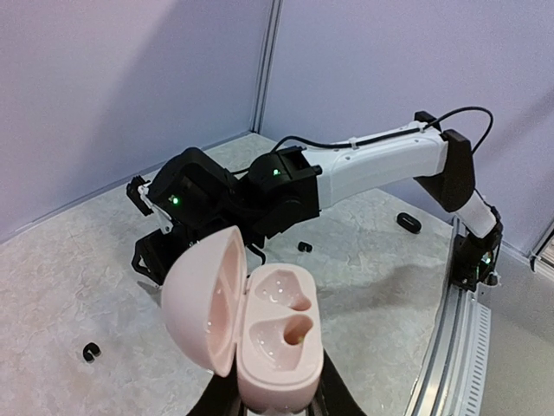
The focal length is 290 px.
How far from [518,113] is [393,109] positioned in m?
0.36

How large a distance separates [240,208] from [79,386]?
31.2 centimetres

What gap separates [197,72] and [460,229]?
83.5 cm

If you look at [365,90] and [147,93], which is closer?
[147,93]

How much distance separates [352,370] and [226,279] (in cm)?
37.7

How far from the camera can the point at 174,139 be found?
760 mm

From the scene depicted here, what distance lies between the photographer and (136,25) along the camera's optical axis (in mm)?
500

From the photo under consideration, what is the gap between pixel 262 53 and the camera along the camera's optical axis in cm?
89.1

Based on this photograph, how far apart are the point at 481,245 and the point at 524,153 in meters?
0.32

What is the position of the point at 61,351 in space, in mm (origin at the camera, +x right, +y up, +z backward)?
(-292, -201, -295)

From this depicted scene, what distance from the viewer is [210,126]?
862 mm

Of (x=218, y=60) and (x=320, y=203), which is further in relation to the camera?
(x=218, y=60)

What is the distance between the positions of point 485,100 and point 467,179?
44.6cm

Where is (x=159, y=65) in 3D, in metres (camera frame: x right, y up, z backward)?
(-0.269, 0.324, -0.604)

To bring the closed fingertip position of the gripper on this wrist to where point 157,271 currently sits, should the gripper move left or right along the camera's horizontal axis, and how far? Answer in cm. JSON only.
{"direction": "left", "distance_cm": 14.9}

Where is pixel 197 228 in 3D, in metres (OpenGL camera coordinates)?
(-0.078, -0.025, -0.292)

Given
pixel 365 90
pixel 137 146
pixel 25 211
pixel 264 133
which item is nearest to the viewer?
pixel 25 211

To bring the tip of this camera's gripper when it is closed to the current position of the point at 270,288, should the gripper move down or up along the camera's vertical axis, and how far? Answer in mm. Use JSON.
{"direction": "up", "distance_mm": 28}

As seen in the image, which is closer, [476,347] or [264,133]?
[476,347]

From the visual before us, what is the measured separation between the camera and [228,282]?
7.9cm

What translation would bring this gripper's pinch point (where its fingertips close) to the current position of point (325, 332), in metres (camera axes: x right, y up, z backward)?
(0.075, -0.140, -0.319)

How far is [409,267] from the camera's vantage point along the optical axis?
1.830 ft

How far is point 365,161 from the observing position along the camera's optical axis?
12.20 inches

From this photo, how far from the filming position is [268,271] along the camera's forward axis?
0.283 feet

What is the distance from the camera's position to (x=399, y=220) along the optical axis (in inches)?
26.90

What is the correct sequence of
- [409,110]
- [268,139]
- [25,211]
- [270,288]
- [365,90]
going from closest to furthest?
1. [270,288]
2. [25,211]
3. [409,110]
4. [365,90]
5. [268,139]

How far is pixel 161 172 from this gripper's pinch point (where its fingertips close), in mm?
256
